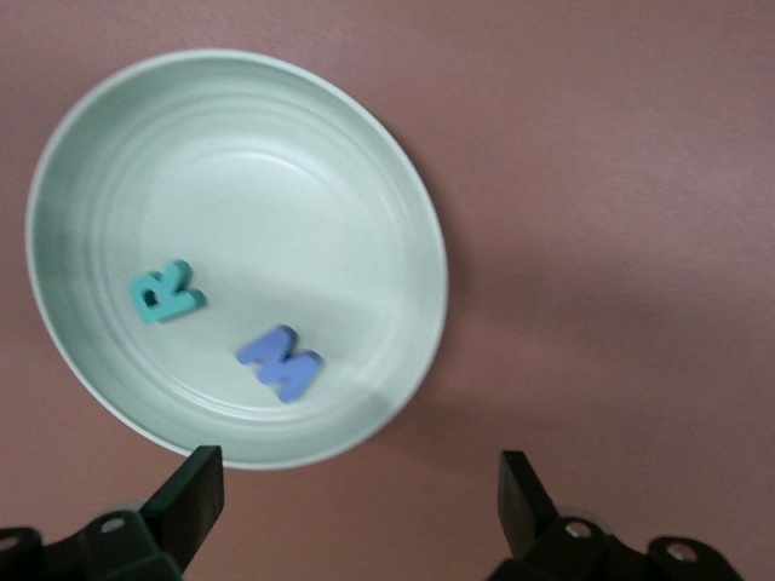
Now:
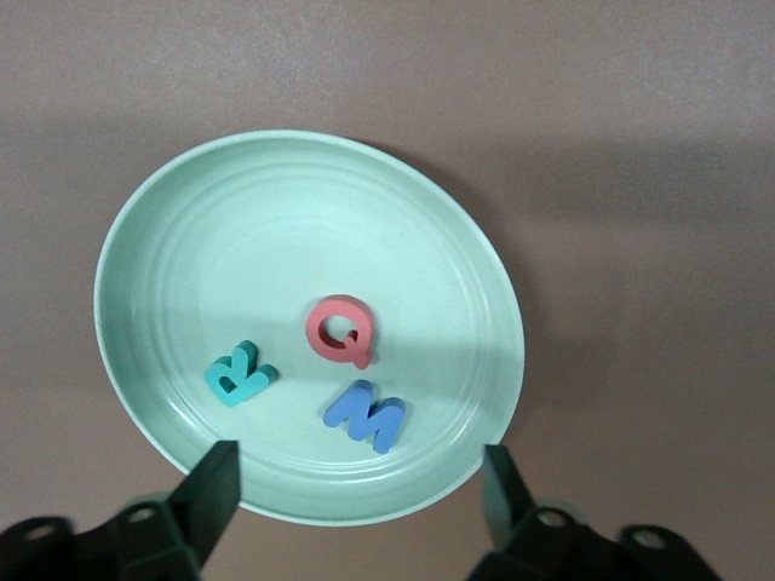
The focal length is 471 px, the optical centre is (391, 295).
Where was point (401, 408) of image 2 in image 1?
[315, 362]
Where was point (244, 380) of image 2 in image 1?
[168, 298]
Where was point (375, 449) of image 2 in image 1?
[279, 398]
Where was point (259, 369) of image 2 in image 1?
[187, 290]
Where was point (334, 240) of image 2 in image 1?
[294, 183]
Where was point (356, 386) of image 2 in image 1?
[277, 331]
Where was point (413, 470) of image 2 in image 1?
[310, 426]
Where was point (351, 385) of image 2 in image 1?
[273, 328]
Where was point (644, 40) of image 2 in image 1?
[603, 85]
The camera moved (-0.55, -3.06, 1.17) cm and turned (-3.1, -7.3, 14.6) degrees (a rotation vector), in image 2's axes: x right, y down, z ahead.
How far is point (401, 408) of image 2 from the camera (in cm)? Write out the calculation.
Same point in image 1: (315, 362)
Lens distortion: small
Corrected for the turn = (315, 362) rotated by (3.1, 7.3, -14.6) degrees = (391, 345)
Parallax in y = 345 - 408 = -63 px
Pixels from centre = 345 - 295 = 50 px
Depth = (focal length × move down - pixels from centre × move ahead) / parallax = (471 × (-3.06) - 50 × 1.17) / (-63) = (-1441.26 - 58.5) / (-63) = -1499.76 / (-63) = 23.8 cm
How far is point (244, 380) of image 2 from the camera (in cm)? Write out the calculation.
Same point in image 1: (168, 298)
Lens distortion: small
Corrected for the turn = (168, 298) rotated by (3.1, 7.3, -14.6) degrees = (242, 319)
Parallax in y = 319 - 380 = -61 px
Pixels from centre = 319 - 295 = 24 px
Depth = (focal length × move down - pixels from centre × move ahead) / parallax = (471 × (-3.06) - 24 × 1.17) / (-61) = (-1441.26 - 28.08) / (-61) = -1469.34 / (-61) = 24.1 cm
